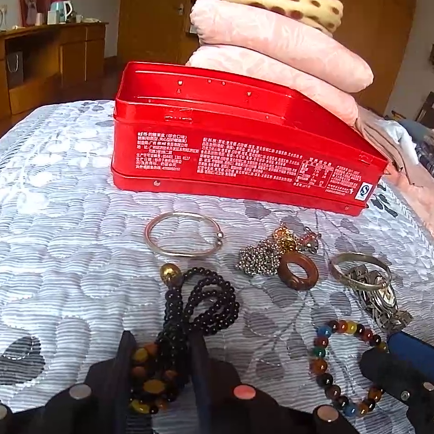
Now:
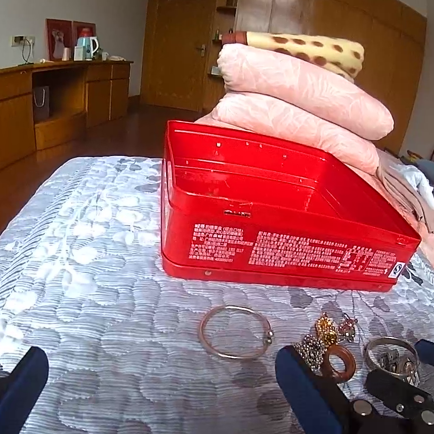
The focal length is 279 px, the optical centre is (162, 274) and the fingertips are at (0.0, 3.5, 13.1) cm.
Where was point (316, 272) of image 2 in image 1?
[273, 185]
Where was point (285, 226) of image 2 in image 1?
[230, 132]
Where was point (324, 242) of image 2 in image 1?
[276, 151]
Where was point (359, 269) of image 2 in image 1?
[320, 185]
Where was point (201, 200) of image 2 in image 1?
[141, 107]
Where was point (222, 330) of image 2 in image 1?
[169, 234]
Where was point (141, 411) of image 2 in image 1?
[80, 306]
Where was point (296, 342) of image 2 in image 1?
[250, 246]
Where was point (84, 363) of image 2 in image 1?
[29, 266]
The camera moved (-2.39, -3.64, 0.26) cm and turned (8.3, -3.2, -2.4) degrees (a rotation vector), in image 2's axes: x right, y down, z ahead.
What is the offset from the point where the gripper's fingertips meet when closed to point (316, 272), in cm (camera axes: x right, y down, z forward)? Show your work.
Same point in image 1: (273, 185)
Lens distortion: too large to triangulate
Estimated depth ≈ 20.1 cm
Right of the camera ≈ 12.4 cm
Down from the camera ≈ -0.1 cm
From the fingertips = (right, down, depth) - fingertips = (12.4, -0.1, 20.1) - (0.0, 3.5, 13.1) = (12.4, -3.6, 7.0) cm
Is that point where the fingertips would close? no
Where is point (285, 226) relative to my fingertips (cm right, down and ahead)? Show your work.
Same point in image 1: (230, 132)
Lens distortion: too large to triangulate
Estimated depth ≈ 17.2 cm
Right of the camera ≈ 8.2 cm
Down from the camera ≈ -3.2 cm
From the fingertips = (right, down, depth) - fingertips = (8.2, -3.2, 17.2) - (0.0, 3.5, 13.1) = (8.2, -6.7, 4.1) cm
Is that point where the fingertips would close? no
